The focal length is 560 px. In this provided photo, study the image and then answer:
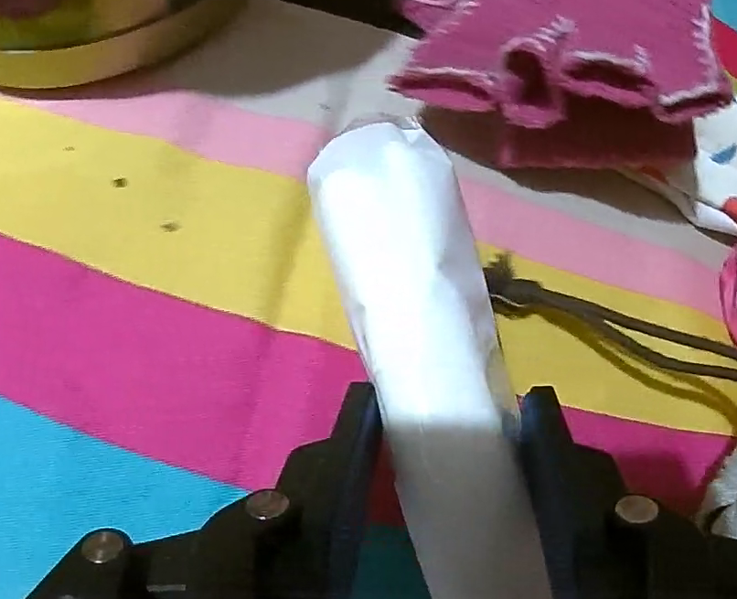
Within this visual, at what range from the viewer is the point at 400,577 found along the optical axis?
12.7cm

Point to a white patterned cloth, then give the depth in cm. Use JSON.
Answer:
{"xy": [732, 159], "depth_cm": 18.1}

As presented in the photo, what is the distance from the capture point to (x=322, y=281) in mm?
154

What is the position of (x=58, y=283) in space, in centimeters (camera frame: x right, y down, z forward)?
(-8.6, -0.2, 13.8)

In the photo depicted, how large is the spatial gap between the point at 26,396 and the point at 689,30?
0.703ft

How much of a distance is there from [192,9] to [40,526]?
158 mm

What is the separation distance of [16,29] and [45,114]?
3.1 cm

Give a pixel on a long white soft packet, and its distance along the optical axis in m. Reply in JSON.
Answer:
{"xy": [431, 351], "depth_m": 0.108}

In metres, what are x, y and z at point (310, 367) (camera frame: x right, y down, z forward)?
(-0.015, 0.017, 0.144)

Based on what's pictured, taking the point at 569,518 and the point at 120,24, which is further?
the point at 120,24

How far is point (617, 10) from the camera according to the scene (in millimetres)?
147

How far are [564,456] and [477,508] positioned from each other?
0.019 m

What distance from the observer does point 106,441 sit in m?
0.126

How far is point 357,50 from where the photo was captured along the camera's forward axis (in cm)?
19.1

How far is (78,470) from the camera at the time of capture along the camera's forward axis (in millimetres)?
122

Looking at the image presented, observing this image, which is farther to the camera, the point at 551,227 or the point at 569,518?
the point at 551,227

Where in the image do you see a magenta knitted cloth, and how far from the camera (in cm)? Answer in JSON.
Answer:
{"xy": [568, 68], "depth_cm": 13.4}

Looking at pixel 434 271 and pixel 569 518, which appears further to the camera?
pixel 434 271

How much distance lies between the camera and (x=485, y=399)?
106 millimetres

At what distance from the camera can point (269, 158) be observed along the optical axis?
0.166m
